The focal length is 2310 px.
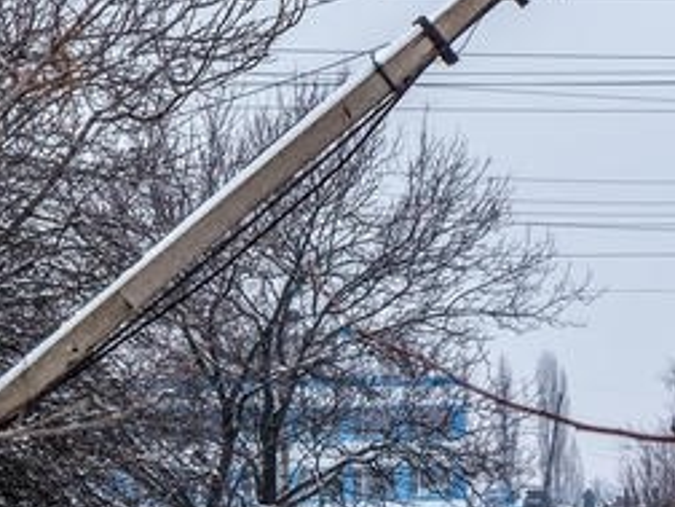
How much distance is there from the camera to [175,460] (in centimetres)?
1850

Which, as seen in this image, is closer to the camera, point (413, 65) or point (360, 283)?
point (413, 65)

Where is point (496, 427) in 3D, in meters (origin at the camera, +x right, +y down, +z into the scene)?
(2.21, 2.42, 32.28)

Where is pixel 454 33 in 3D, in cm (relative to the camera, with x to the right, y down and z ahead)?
(73, -138, 1458)

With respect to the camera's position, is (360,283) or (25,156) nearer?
(25,156)

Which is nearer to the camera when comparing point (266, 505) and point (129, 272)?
point (129, 272)

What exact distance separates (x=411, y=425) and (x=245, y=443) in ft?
9.05

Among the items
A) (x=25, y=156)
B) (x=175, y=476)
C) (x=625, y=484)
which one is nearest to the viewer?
(x=25, y=156)

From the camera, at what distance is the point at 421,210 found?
37.1 metres

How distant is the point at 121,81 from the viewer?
1012 cm

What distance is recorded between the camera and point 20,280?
47.4 feet

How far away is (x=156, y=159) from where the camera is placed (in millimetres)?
15337

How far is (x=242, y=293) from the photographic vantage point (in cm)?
3449

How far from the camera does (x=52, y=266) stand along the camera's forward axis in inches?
582

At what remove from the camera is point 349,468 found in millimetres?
36566

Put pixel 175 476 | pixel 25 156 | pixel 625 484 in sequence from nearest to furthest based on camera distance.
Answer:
pixel 25 156 → pixel 175 476 → pixel 625 484

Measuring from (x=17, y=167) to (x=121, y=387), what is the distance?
7.38 feet

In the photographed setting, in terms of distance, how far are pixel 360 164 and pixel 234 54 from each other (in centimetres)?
2505

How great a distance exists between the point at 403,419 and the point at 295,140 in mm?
21223

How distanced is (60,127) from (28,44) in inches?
127

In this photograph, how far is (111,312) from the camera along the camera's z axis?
522 inches

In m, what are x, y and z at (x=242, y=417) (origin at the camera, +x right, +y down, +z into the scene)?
(-1.44, 2.48, 35.11)

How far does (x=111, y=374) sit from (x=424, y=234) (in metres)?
21.0
